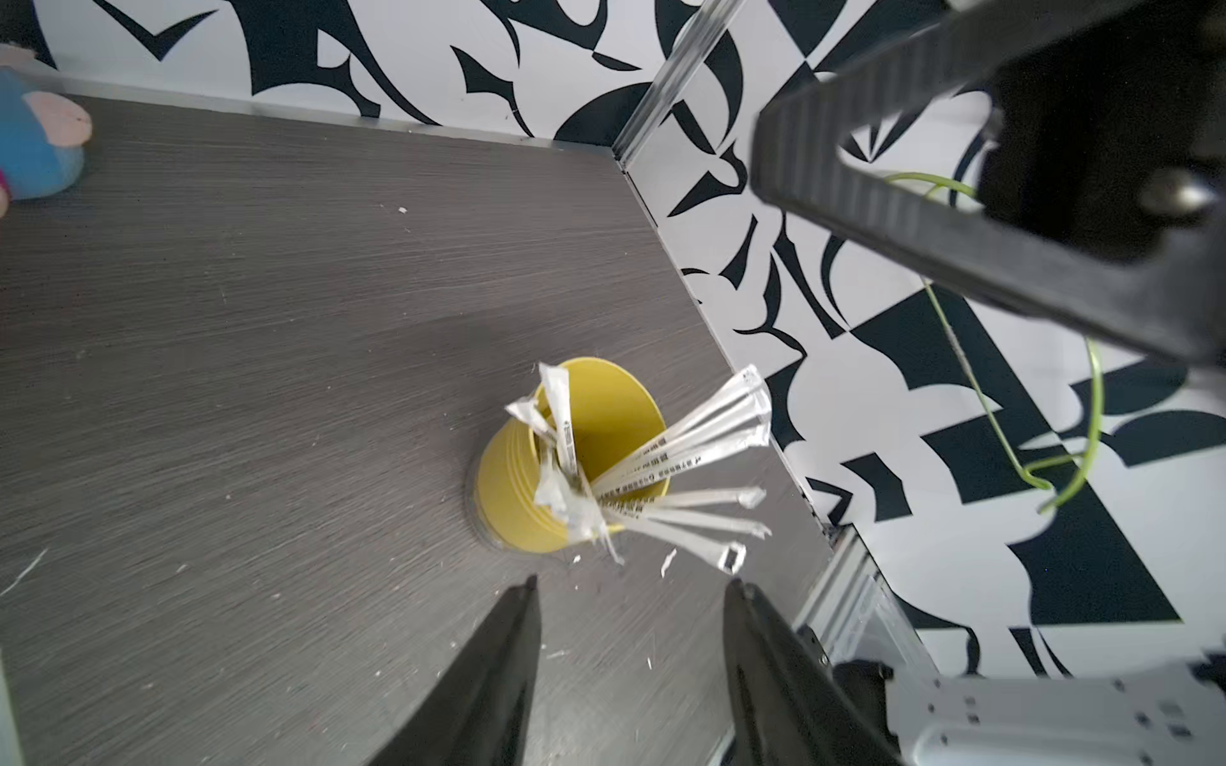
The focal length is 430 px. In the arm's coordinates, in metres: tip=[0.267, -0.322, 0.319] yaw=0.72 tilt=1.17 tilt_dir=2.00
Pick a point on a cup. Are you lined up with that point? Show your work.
Cup: at (510, 505)
Going straight down, the gripper lands at: (384, 664)
Error right in the picture ≈ 0.040 m
Error up in the picture ≈ 0.085 m
Picture right, in the arm's axes = (cos(yaw), sin(yaw)) = (cos(0.72), sin(0.72)) = (0.752, 0.659)
Picture up, in the arm's axes = (-sin(yaw), cos(yaw)) = (-0.659, 0.752)
Move = error right × picture right + error up × picture up = 0.040 × (0.752, 0.659) + 0.085 × (-0.659, 0.752) = (-0.026, 0.090) m
Target = tip + move = (0.267, -0.322) + (-0.026, 0.090) = (0.241, -0.232) m
Length of the move = √((-0.026)² + 0.090²) = 0.094 m
Lined up (within 0.02 m)? 0.094 ≥ 0.02, so no
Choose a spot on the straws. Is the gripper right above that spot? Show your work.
Straws: at (690, 450)
Going straight down, the gripper lands at: (384, 664)
Error right in the picture ≈ 0.138 m
Error up in the picture ≈ 0.118 m
Picture right, in the arm's axes = (cos(yaw), sin(yaw)) = (cos(0.72), sin(0.72)) = (0.752, 0.659)
Picture up, in the arm's axes = (-sin(yaw), cos(yaw)) = (-0.659, 0.752)
Move = error right × picture right + error up × picture up = 0.138 × (0.752, 0.659) + 0.118 × (-0.659, 0.752) = (0.026, 0.180) m
Target = tip + move = (0.267, -0.322) + (0.026, 0.180) = (0.293, -0.142) m
Length of the move = √(0.026² + 0.180²) = 0.182 m
Lined up (within 0.02 m)? 0.182 ≥ 0.02, so no
